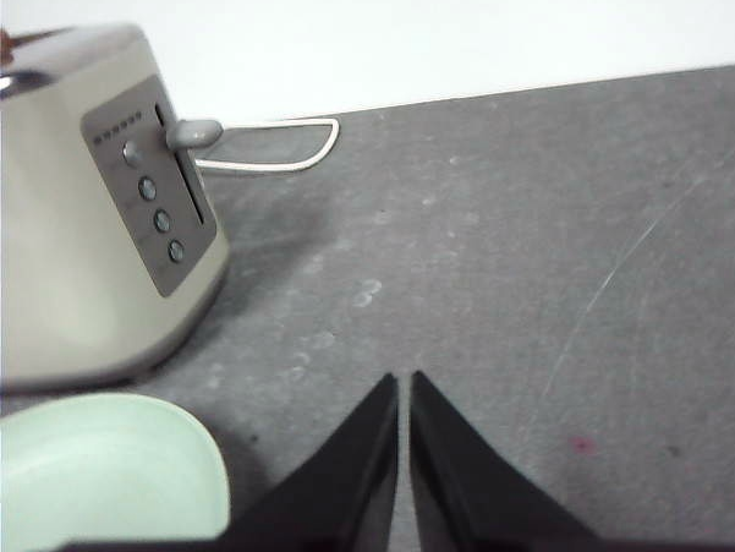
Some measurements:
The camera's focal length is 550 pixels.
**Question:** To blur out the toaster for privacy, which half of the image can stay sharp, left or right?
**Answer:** Right

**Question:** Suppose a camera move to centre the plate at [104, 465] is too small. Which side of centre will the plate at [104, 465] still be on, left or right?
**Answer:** Left

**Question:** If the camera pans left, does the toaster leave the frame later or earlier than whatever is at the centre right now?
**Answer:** Later

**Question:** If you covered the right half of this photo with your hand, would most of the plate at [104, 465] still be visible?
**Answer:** Yes

